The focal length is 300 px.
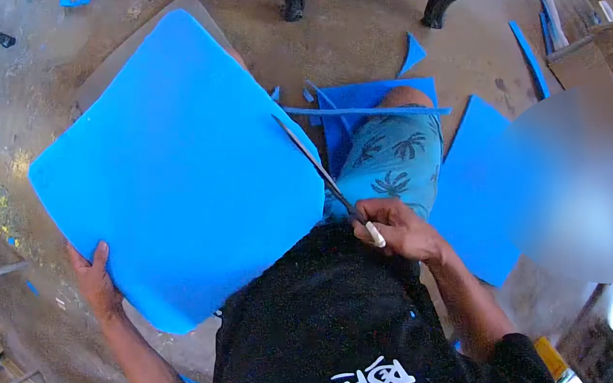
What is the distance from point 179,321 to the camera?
1.305 feet

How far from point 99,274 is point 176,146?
23.9 centimetres

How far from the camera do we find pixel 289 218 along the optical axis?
14.73 inches

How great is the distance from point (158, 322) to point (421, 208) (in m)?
0.47

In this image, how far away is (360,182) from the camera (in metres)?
0.46

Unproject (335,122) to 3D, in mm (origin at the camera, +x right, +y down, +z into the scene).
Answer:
(66, -155, 651)

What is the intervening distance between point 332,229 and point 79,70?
0.82 meters

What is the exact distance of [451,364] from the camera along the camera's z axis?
34.4cm

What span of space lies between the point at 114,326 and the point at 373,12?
836mm

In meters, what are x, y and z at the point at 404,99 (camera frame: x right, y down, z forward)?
(0.218, -0.201, 0.604)

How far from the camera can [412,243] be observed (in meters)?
0.34

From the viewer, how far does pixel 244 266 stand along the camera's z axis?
38.3 centimetres

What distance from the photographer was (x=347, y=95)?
0.64 metres

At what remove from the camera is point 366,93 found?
0.64m

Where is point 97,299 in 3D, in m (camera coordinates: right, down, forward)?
(-0.319, 0.167, 0.349)

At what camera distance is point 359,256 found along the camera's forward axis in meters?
0.39

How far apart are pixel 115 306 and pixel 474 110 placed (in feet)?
2.90
